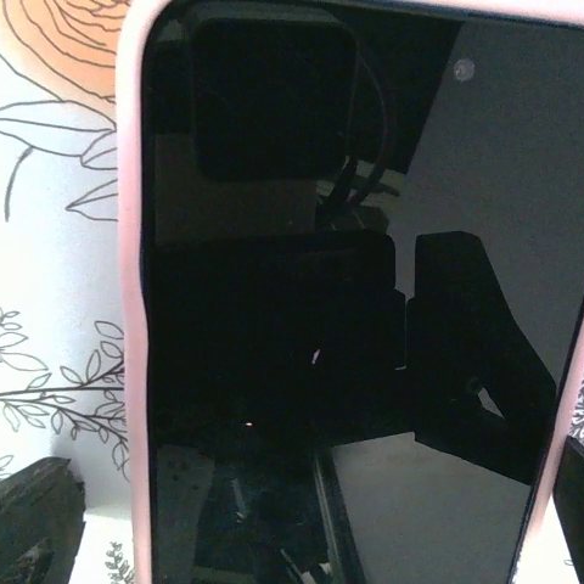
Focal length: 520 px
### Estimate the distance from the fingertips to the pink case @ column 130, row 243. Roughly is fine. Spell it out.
Five centimetres.

